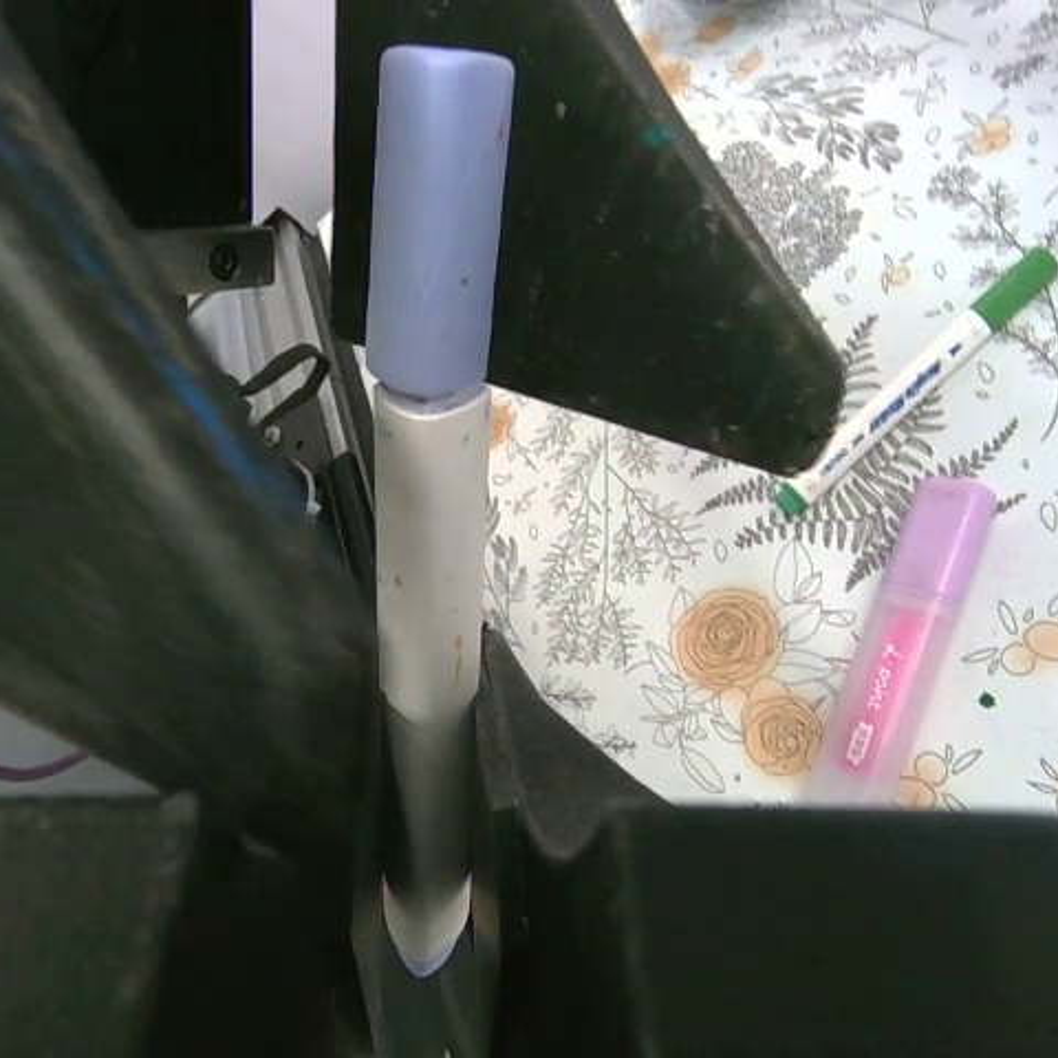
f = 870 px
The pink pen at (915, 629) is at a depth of 26 cm.
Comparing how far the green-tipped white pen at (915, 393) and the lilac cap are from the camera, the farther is the green-tipped white pen.
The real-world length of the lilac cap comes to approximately 3 cm.
